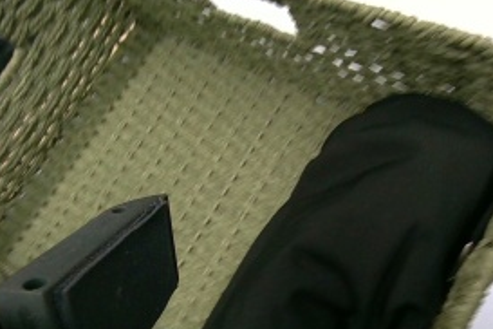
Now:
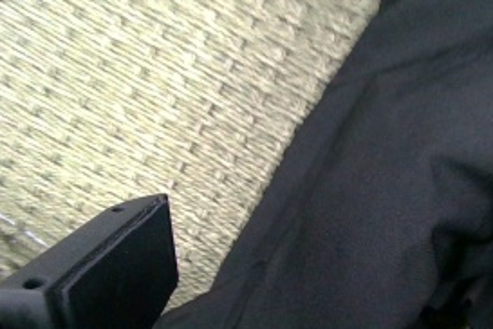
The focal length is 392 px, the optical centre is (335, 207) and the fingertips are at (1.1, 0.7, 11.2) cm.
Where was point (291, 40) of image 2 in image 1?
[267, 176]
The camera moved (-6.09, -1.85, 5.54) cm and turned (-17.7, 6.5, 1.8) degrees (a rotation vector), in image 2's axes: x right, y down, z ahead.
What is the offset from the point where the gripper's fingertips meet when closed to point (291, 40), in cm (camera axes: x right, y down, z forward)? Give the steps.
In image 1: (267, 176)
Lens distortion: small
With the camera's turn undone = (267, 176) rotated by (17.7, -6.5, -1.8) degrees = (209, 47)
Parallax in x = 209 − 291 = -82 px
Pixels from centre = 209 − 335 = -126 px
Depth = (focal length × move right − pixels from centre × move ahead) / parallax = (392 × (-6.09) − (-126) × 5.54) / (-82) = (-2387.28 − (-698.04)) / (-82) = -1689.24 / (-82) = 20.6 cm
Right of the camera = (x − centre x) × depth / focal length = (291 − 335) × 20.6 / 392 = -2.3 cm
Down from the camera = (y − centre y) × depth / focal length = (40 − 207) × 20.6 / 392 = -8.8 cm
Offset = (right, down, depth) − fingertips = (-2.3, -8.8, 20.6) − (1.1, 0.7, 11.2) = (-3.4, -9.5, 9.4) cm
Between the fingers? no
